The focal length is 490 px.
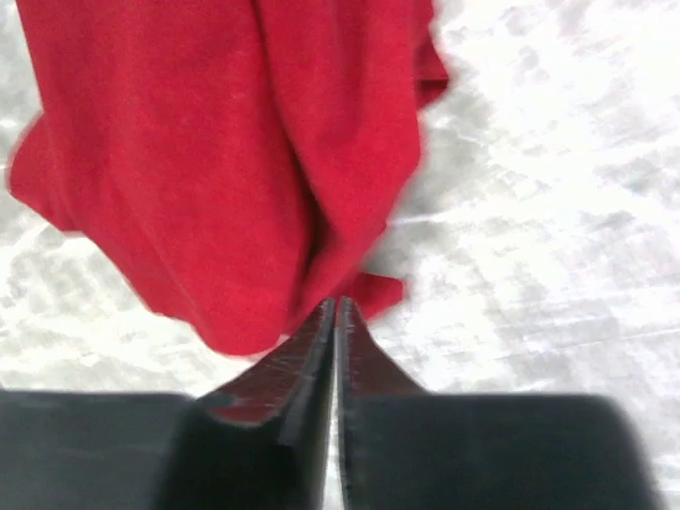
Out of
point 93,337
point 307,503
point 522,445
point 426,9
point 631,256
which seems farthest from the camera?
point 93,337

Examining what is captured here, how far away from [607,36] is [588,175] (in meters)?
0.08

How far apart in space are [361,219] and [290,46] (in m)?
0.08

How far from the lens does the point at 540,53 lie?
0.28 m

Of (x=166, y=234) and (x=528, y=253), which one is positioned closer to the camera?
(x=166, y=234)

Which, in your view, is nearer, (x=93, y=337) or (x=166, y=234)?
(x=166, y=234)

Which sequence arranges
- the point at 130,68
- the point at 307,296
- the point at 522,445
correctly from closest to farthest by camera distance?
1. the point at 522,445
2. the point at 130,68
3. the point at 307,296

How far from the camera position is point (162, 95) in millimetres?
196

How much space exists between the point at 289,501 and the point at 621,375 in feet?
1.06

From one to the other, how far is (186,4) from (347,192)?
95 millimetres

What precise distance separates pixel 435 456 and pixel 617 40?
12.65 inches

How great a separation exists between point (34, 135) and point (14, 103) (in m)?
0.04

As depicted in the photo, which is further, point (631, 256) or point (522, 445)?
point (631, 256)

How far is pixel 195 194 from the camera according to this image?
0.21 meters

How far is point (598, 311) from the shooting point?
309mm

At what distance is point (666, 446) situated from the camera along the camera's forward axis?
0.33 m

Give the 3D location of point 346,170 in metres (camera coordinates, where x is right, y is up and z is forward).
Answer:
(0.003, 0.036, 0.209)

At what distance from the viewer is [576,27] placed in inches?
10.88

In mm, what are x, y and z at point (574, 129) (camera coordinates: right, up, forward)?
(141, 76, 288)

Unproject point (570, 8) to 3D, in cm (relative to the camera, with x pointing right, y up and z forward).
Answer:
(13.3, 14.3, 27.5)

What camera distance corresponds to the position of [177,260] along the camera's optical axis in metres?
0.23

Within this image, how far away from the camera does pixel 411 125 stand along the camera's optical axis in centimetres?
21.7

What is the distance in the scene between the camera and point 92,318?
0.34m
